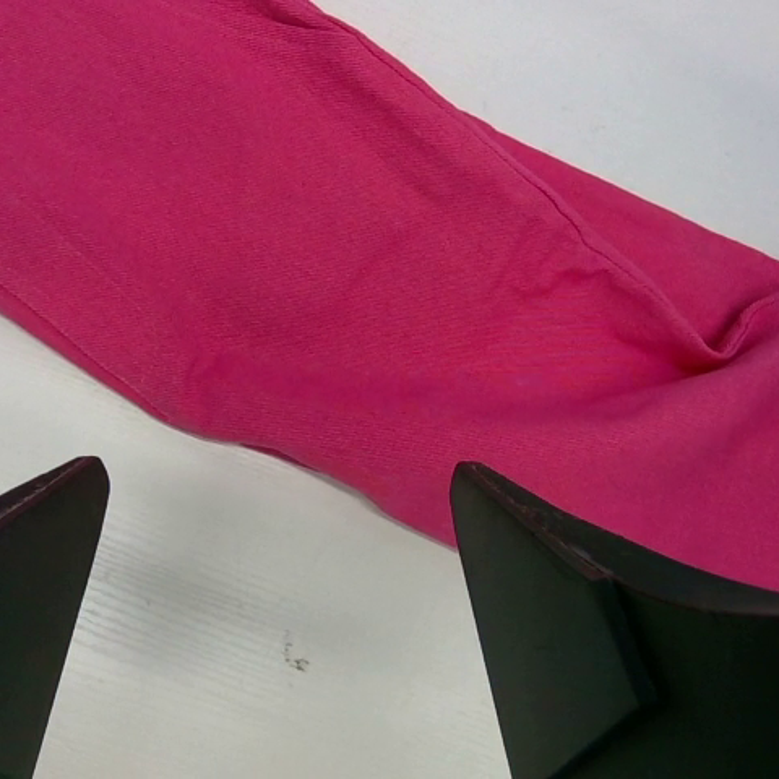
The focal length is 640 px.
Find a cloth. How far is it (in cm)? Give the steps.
Pixel: (213, 195)
Endpoints: (238, 441), (428, 86)
Span in the image = √((428 - 238)² + (441 - 86)²) = 403 px
Real span ≈ 20.8 cm
Distance from the camera = focal length · real span / span in the image = 640 · 20.8 / 403 = 33.0 cm
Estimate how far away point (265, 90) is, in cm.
32.1
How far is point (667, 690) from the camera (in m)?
0.063
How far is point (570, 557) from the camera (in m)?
0.087
